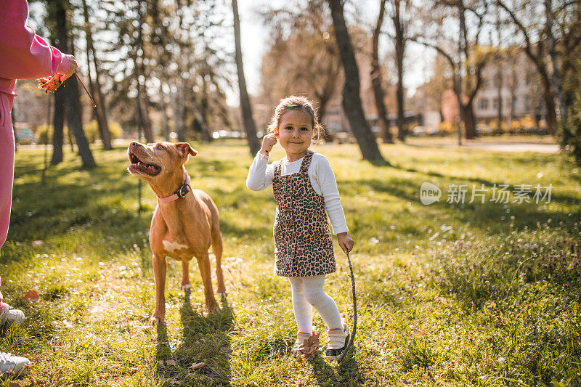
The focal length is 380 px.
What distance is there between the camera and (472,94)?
26734 millimetres

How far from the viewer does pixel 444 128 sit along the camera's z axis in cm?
4278

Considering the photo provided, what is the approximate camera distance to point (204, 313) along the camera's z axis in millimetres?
3580

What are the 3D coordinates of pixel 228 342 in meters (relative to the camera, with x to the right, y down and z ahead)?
(-0.51, 1.21, 3.12)

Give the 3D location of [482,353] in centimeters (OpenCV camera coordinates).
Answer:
(138, 115, 275)

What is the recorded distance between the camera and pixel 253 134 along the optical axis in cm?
1414

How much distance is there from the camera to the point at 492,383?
2.47 metres

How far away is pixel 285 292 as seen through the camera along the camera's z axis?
12.9 ft

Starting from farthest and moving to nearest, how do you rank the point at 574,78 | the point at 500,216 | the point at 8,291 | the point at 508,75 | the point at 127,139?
the point at 127,139 > the point at 508,75 > the point at 574,78 > the point at 500,216 > the point at 8,291

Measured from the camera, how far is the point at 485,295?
356 cm

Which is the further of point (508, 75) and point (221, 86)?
point (508, 75)

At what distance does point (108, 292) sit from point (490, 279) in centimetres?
388

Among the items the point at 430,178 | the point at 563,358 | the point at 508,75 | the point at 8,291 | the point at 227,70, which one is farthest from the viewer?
the point at 508,75

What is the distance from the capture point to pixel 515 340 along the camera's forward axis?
280 cm

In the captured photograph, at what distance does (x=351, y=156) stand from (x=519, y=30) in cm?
779

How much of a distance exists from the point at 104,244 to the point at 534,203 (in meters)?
7.06

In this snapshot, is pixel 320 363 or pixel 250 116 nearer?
pixel 320 363

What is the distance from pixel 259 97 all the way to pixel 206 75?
17.8m

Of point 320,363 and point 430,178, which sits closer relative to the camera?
point 320,363

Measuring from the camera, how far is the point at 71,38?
32.0 feet

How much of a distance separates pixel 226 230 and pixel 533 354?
440cm

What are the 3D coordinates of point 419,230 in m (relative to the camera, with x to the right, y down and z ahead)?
(1.98, 0.57, 5.87)

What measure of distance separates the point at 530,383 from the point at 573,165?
9606 mm
